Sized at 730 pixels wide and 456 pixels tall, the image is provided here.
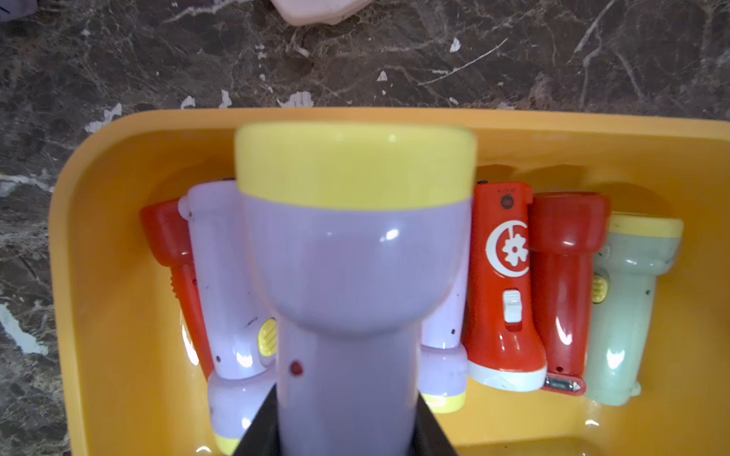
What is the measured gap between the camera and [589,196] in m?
0.18

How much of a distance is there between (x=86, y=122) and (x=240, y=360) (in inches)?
6.97

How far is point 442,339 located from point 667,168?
0.16 metres

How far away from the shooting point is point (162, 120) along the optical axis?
0.12 meters

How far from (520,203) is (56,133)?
0.29 meters

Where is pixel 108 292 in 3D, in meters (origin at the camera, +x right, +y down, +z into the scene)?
(-0.127, 0.030, 0.133)

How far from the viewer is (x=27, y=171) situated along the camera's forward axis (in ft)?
0.56

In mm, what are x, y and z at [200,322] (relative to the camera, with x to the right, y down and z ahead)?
(-88, 47, 145)

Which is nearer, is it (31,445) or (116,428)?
(116,428)

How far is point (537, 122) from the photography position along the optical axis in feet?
0.44

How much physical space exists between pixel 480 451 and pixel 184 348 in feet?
0.77

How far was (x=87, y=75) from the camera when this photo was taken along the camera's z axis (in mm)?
170

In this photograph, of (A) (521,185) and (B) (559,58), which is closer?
(A) (521,185)

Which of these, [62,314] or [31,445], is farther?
[31,445]

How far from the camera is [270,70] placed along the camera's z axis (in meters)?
0.18

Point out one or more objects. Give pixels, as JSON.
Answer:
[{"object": "lilac flashlight", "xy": [351, 269]}]

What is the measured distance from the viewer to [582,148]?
0.531 ft

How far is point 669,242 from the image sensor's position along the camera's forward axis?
0.594ft
